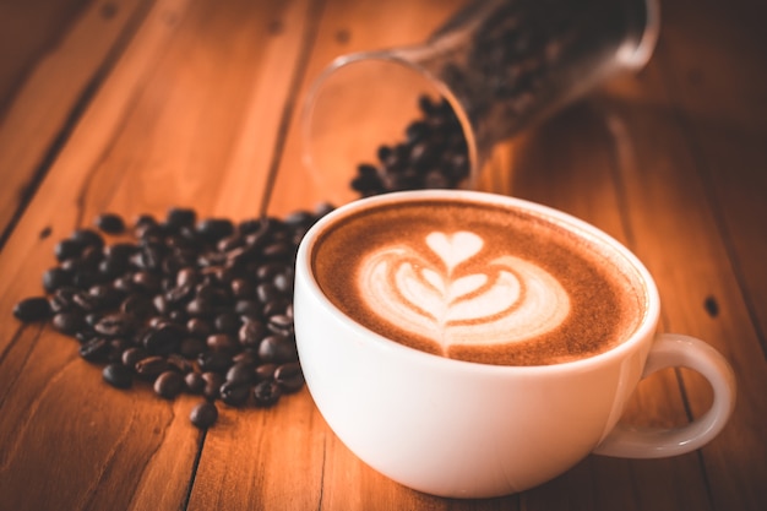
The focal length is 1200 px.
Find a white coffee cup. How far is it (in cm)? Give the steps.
Pixel: (489, 400)
Opposite edges: (302, 367), (732, 411)
Span in pixels = sqrt((732 - 302)**2 + (411 - 367)**2) = 432 px
Physical span ~ 11.6 cm
Depth = focal length * physical span / span in pixels = 1200 * 11.6 / 432 = 32.2 cm
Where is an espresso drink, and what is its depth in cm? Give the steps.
Pixel: (478, 282)
Opposite edges: (314, 255), (642, 309)
Span in pixels = sqrt((642 - 314)**2 + (309 - 255)**2) = 332 px
Physical span ~ 9.7 cm
Depth = focal length * physical span / span in pixels = 1200 * 9.7 / 332 = 35.1 cm
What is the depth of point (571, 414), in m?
0.316
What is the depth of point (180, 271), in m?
0.425
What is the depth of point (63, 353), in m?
0.395
